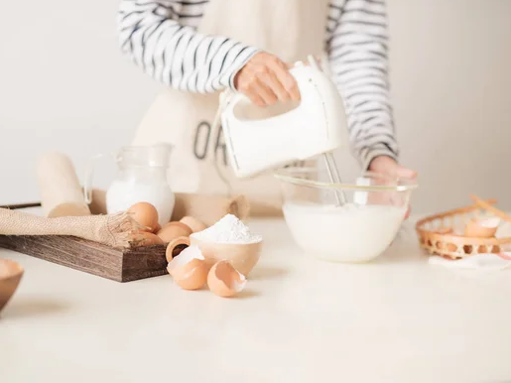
Operator: How far is the wooden bowl at (x=222, y=252) to the white hand mixer at (x=288, y=127) (meters)? Just the number.
Robot: 0.27
Operator: How far is the glass jar at (x=140, y=181) to the wooden rolling pin at (x=60, y=187) (meters)? Just the number.
Robot: 0.15
Operator: How far is the dark wooden tray at (x=82, y=253) to the glass mixing bowl at (x=343, y=212) (meters)? Just the number.
Robot: 0.40
Operator: open gripper how much for the wooden rolling pin (meters)? Just the number.
Robot: 0.07
Operator: Is the white hand mixer at (x=288, y=127) more than 0.4 m wide, edge to edge? Write 1 for yes and 0 for no.
Robot: 0
Operator: How long does the wooden bowl at (x=222, y=252) measure from end to end (meters)? Just the number.
Robot: 0.13
Operator: Does the dark wooden tray at (x=82, y=253) or the wooden rolling pin sit farther from the camera?
Robot: wooden rolling pin
